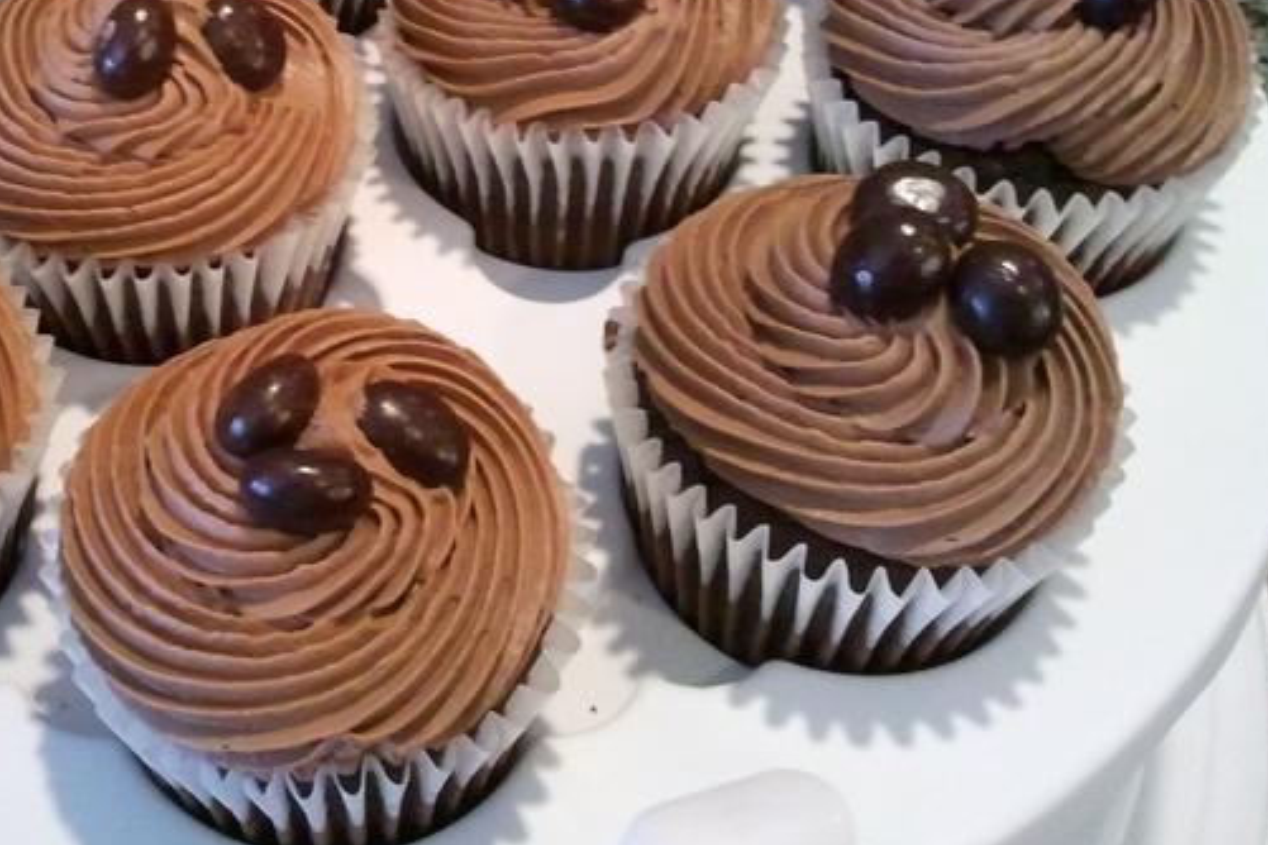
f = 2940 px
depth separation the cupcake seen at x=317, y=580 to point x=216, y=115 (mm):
69
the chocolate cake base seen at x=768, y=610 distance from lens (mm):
414
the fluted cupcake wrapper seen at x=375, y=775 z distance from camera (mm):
384
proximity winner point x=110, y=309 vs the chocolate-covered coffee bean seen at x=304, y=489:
chocolate-covered coffee bean seen at x=304, y=489
